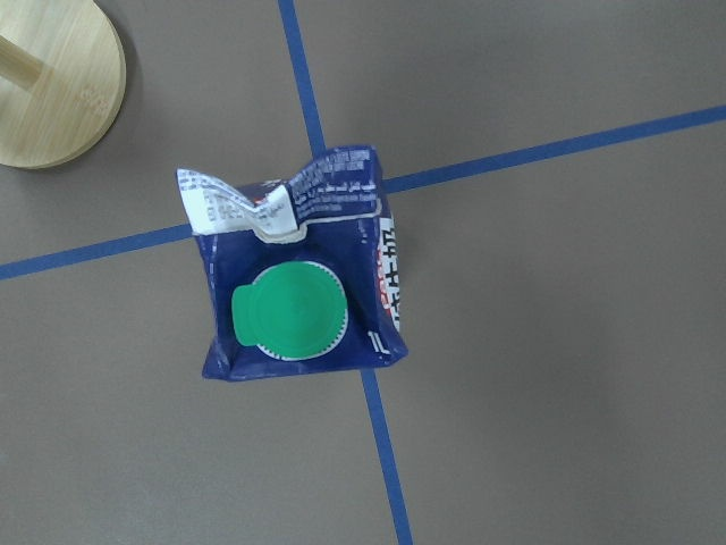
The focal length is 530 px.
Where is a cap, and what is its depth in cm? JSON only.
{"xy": [288, 313], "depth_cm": 16.8}
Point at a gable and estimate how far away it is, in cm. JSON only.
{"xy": [284, 199], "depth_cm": 16.2}
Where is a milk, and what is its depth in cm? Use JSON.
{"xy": [300, 284], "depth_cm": 16.9}
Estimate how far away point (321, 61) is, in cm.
36.0
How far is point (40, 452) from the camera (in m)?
0.367
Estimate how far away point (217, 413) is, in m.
0.366
